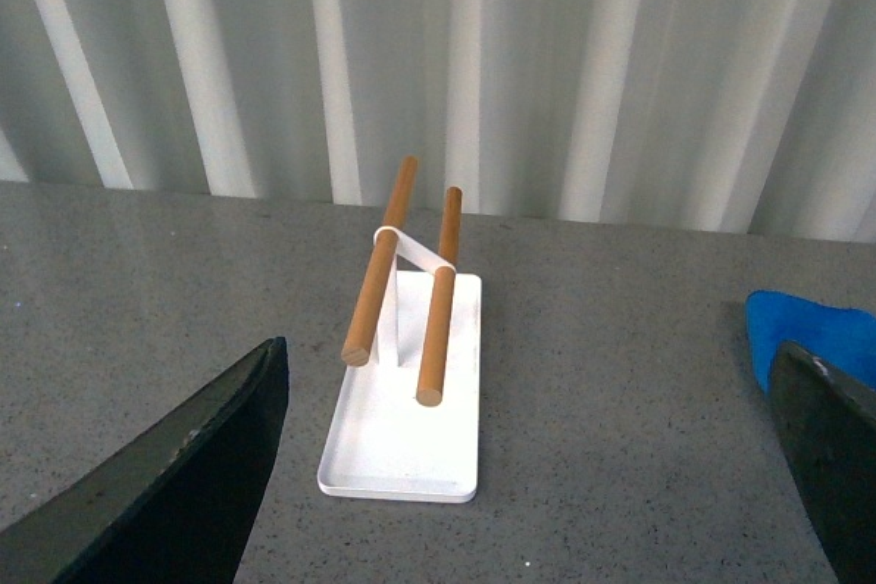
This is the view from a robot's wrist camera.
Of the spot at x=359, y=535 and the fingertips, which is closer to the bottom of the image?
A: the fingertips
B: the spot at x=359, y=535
B
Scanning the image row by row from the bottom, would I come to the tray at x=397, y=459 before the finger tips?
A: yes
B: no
A
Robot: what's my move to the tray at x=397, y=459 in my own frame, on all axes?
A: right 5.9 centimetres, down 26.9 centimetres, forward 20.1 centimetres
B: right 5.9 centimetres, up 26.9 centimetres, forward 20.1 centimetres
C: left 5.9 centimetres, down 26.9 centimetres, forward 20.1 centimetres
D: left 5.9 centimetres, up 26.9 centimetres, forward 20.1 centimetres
C
